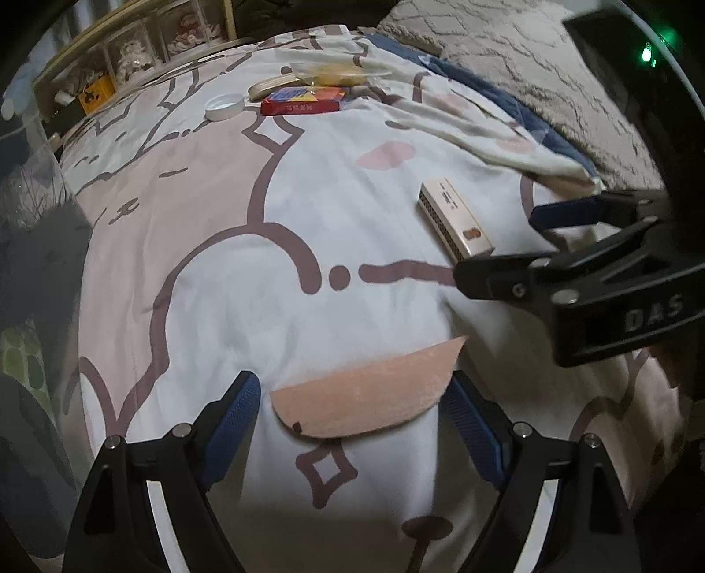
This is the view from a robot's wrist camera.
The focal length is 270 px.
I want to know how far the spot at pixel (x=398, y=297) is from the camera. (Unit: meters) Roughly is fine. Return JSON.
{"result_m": 0.13}

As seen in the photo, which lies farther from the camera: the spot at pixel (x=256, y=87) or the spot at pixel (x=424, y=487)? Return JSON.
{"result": "spot at pixel (x=256, y=87)"}

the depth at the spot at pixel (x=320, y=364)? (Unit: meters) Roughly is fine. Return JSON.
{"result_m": 0.12}

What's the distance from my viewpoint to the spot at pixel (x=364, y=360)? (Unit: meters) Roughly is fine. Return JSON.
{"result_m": 0.12}

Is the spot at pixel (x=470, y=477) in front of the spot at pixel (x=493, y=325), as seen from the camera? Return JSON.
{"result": true}

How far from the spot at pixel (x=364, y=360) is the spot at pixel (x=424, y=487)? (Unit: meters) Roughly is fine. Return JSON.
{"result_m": 0.07}

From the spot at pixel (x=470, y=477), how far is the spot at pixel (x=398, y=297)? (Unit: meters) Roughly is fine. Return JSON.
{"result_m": 0.10}

